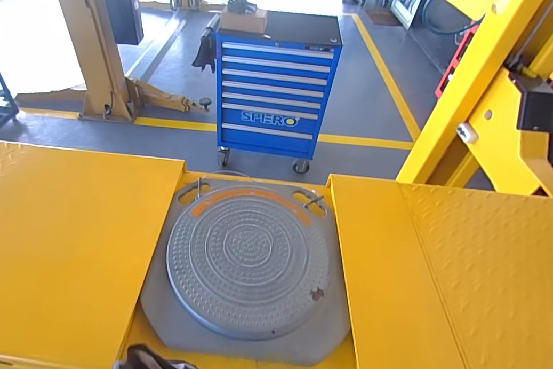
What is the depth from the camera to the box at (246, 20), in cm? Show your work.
Edge pixels: (220, 17), (266, 22)
Physical size across the line of sight ≈ 26.2 cm
Apparent size = √((266 - 220)² + (22 - 17)²) = 46 px
Focal length ≈ 310 px
Distance from the camera = focal length · physical size / apparent size = 310 · 26.2 / 46 = 176.6 cm
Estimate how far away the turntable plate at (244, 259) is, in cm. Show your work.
Edge pixels: (139, 297), (346, 297)
Physical size across the line of sight ≈ 44.1 cm
Apparent size = 346 - 139 = 207 px
Distance from the camera = focal length · physical size / apparent size = 310 · 44.1 / 207 = 66.0 cm
